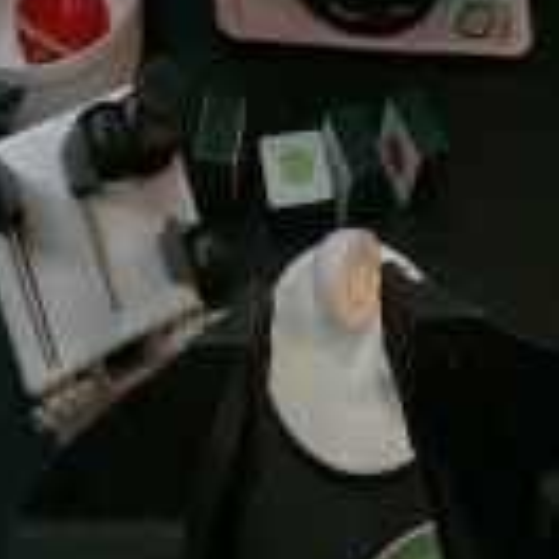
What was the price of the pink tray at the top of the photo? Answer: The photo cannot show its price.
For this photo, is point (311, 52) or point (222, 205) closer to the camera? Answer: point (222, 205)
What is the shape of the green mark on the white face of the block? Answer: Round, like a circle.
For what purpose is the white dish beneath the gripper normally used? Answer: It is normally used for holding or serving food.
